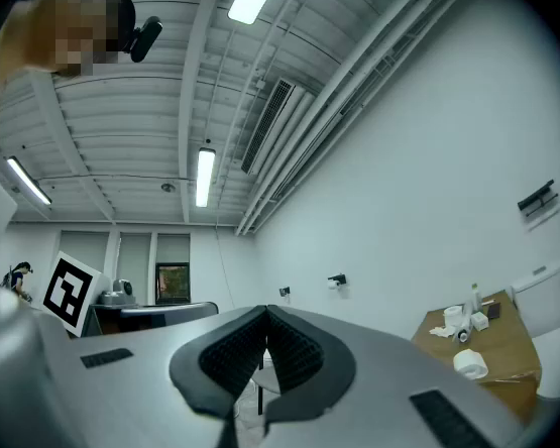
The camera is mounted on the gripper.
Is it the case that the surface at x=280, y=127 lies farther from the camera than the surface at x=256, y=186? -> no
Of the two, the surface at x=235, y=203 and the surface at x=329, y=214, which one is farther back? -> the surface at x=235, y=203
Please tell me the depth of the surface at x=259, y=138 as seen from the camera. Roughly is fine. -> 1.6 m
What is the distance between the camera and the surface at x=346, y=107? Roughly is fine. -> 1.4 m
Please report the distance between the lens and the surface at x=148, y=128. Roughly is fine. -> 1.2 m
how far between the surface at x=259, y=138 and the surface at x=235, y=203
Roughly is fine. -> 1.6 m
